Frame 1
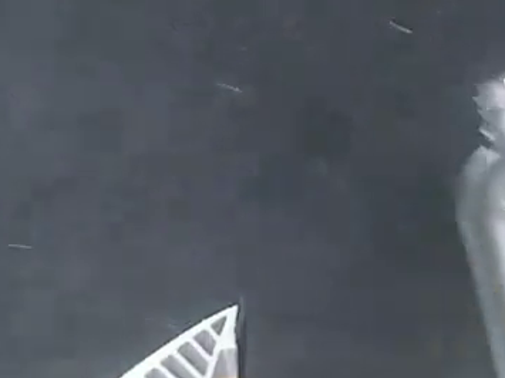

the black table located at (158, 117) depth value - 18 centimetres
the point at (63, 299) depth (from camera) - 20 centimetres
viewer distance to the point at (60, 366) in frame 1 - 20 centimetres
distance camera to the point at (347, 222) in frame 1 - 18 centimetres
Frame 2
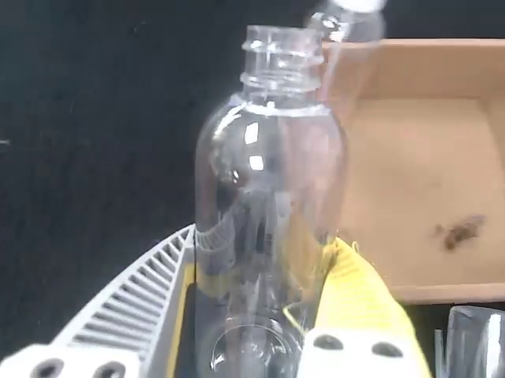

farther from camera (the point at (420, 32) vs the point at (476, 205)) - The point at (420, 32)
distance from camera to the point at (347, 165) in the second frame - 25 centimetres
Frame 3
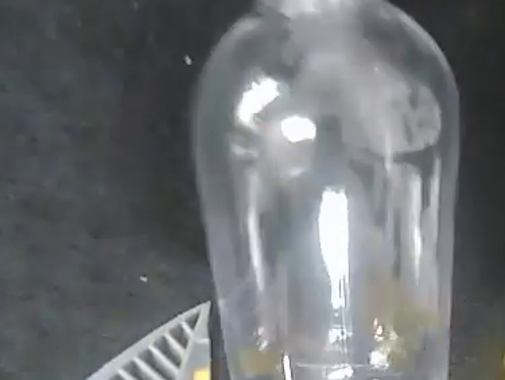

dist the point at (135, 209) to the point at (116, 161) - 1 centimetre
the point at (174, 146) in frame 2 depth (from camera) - 26 centimetres
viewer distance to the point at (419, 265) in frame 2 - 22 centimetres
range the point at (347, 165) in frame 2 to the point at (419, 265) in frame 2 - 8 centimetres
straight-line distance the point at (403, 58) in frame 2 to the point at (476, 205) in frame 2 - 11 centimetres
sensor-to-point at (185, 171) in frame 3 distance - 13 centimetres
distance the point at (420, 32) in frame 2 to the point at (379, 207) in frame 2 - 17 centimetres
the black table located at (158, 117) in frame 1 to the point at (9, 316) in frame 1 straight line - 8 centimetres
